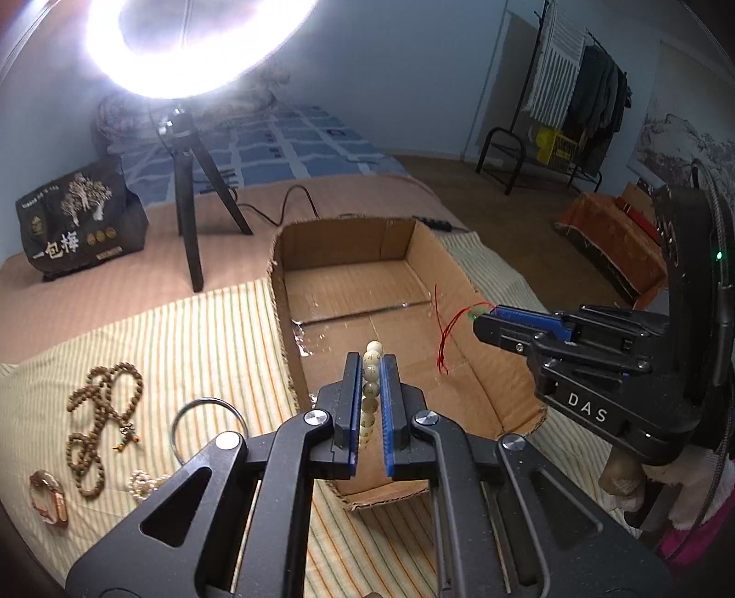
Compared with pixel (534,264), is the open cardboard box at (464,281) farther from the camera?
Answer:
no
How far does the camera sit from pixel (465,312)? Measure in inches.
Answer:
10.6 in
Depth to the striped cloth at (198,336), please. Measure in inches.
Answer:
9.5 in
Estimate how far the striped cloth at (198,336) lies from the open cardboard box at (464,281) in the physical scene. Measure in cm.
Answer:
27.1 cm
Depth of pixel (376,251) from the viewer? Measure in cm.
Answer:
34.4 cm
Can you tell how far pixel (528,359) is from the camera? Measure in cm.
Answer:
13.0 cm
